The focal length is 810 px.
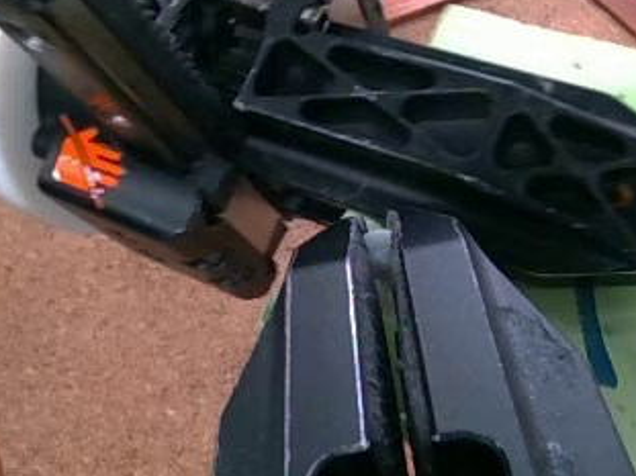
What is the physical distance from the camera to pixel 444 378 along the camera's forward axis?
0.068 m

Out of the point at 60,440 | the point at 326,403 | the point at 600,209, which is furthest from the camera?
the point at 60,440

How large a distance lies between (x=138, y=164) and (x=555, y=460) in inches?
3.03

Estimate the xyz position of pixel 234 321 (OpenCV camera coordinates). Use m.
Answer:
(-0.025, 0.025, 0.245)

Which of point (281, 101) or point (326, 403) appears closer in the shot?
point (326, 403)

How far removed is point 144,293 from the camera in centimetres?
25.1

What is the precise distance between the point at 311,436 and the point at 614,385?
2.66 inches

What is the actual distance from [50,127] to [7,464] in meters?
0.130

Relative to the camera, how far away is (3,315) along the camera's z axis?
0.246 meters

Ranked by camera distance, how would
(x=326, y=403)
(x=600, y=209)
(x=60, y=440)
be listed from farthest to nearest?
(x=60, y=440) > (x=600, y=209) > (x=326, y=403)

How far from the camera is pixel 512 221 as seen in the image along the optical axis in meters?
0.114

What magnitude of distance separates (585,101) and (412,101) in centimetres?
2.4

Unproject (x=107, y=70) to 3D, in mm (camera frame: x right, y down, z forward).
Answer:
(-26, -21, 98)

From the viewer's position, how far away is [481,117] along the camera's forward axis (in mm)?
114

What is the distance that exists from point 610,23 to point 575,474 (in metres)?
0.306

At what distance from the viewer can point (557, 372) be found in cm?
7.0

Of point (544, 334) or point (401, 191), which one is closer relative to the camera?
point (544, 334)

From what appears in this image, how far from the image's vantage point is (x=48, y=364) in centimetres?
23.6

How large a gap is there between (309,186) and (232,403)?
2.06 inches

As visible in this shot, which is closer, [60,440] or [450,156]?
[450,156]

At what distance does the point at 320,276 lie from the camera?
88 millimetres

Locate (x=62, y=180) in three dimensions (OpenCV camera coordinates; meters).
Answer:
(-0.038, -0.009, 0.121)

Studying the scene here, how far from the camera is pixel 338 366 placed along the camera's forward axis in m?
0.072
